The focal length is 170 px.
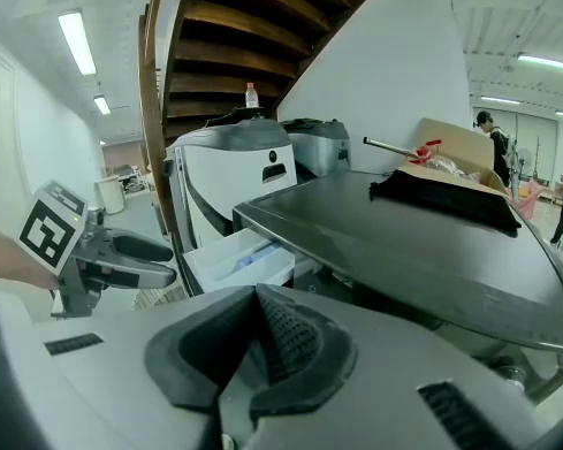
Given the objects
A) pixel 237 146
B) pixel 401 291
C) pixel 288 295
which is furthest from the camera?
pixel 237 146

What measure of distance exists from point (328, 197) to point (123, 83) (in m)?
3.868

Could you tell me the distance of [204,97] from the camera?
116.6 centimetres

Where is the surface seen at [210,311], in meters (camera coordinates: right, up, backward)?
(-0.033, -0.043, -0.077)

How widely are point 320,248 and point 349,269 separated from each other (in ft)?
0.165

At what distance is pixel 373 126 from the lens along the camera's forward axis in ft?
3.950

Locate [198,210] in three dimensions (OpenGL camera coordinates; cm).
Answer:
(-35.7, 5.9, -69.7)

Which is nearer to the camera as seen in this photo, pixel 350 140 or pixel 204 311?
pixel 204 311

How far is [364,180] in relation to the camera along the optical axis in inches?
20.96

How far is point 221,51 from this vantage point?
816mm

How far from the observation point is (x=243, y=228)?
392 mm

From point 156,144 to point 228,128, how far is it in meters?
1.032

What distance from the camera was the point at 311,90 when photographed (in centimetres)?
134.4

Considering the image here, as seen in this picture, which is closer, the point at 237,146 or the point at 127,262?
the point at 127,262

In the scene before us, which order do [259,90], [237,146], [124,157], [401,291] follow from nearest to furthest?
1. [401,291]
2. [237,146]
3. [259,90]
4. [124,157]

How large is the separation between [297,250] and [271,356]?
0.144 metres

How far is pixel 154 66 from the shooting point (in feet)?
2.693

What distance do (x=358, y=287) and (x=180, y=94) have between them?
1.587m

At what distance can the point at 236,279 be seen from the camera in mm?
260

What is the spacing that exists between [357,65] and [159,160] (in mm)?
1834

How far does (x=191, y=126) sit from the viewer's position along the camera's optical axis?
1373 mm

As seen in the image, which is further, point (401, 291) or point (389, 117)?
point (389, 117)

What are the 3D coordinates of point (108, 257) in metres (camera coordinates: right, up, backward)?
(-0.190, -0.044, -0.141)
